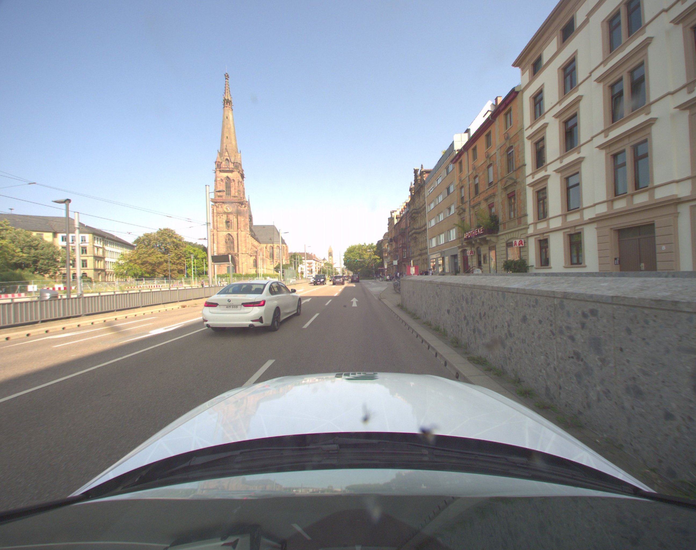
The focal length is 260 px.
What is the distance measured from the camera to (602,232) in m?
13.6

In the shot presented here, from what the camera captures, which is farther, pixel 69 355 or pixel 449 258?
pixel 449 258

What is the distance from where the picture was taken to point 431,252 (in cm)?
4452

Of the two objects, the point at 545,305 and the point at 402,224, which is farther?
the point at 402,224

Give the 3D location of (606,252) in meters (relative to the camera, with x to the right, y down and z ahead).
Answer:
(13.13, -1.07, 13.48)

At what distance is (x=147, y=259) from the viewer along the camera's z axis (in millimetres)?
78588

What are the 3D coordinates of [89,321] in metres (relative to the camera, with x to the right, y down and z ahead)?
(-10.84, 1.96, 10.72)

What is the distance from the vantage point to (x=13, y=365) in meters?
5.15

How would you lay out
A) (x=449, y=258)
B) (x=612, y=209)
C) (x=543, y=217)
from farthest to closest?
(x=449, y=258)
(x=543, y=217)
(x=612, y=209)

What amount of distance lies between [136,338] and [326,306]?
300 inches

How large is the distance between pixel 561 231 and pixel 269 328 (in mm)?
18716

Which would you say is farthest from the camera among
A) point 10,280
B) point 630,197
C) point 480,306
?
point 10,280

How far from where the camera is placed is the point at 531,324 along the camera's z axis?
3.04m

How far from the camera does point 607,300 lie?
212cm

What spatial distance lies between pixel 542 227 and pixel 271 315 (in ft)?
64.6

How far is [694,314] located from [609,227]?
16351 millimetres

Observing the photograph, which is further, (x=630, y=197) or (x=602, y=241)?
(x=602, y=241)

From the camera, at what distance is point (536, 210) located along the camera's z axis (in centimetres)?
1876

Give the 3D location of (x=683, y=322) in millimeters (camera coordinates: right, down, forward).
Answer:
(2056, 298, 1618)

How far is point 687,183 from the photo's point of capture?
10.3 m

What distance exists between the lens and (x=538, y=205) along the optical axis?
1872 centimetres

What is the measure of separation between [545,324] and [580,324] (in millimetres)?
448

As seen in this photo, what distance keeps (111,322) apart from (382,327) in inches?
461
